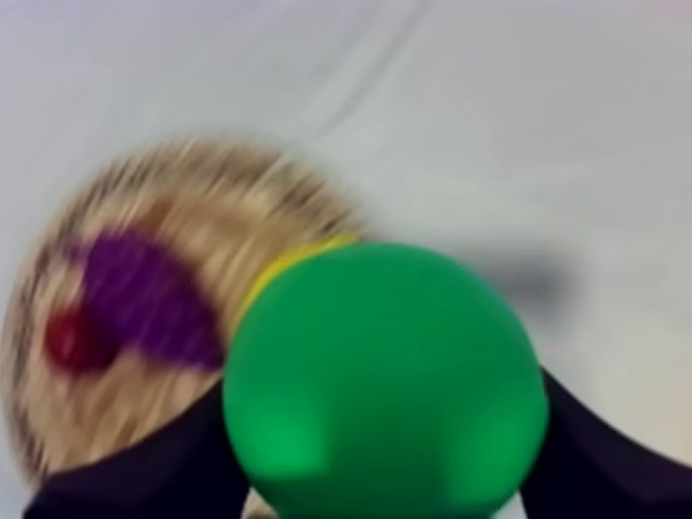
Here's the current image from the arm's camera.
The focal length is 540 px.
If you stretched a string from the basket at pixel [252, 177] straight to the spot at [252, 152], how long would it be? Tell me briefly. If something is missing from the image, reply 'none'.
Close to 1.8 centimetres.
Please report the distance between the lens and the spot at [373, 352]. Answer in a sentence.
It's 9.1 centimetres away.
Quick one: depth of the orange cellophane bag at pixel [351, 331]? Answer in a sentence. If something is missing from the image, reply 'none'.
none
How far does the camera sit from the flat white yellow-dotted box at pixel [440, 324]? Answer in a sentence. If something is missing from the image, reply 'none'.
none
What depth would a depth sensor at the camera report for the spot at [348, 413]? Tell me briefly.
Depth: 8.8 centimetres.
